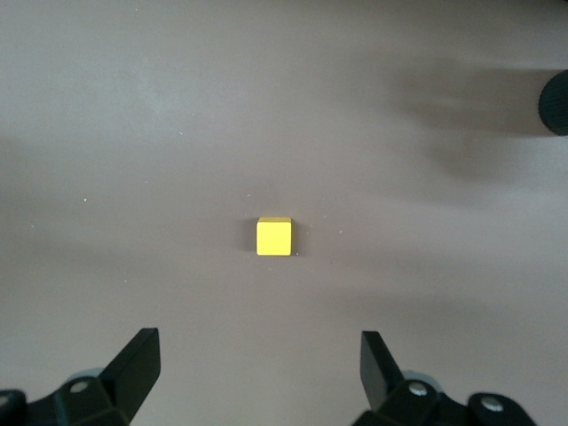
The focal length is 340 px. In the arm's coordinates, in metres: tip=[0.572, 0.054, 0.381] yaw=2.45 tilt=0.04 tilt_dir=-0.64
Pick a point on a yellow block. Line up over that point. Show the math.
Yellow block: at (272, 230)
Going straight down, the gripper lands at: (285, 227)
Offset right in the picture ≈ -0.019 m
Offset up in the picture ≈ -0.003 m
Picture right, in the arm's axes = (cos(yaw), sin(yaw)) = (cos(2.45), sin(2.45)) = (-0.770, 0.638)
Picture up, in the arm's axes = (-sin(yaw), cos(yaw)) = (-0.638, -0.770)
Move = offset right * picture right + offset up * picture up = -0.019 * (-0.770, 0.638) + (-0.003) * (-0.638, -0.770) = (0.017, -0.010) m
Target = tip + move = (0.572, 0.054) + (0.017, -0.010) = (0.589, 0.044) m
Distance to move = sqrt(0.017^2 + (-0.010)^2) = 0.01972 m
Lined up before the move (within 0.02 m)? 0.01972 < 0.02, so yes
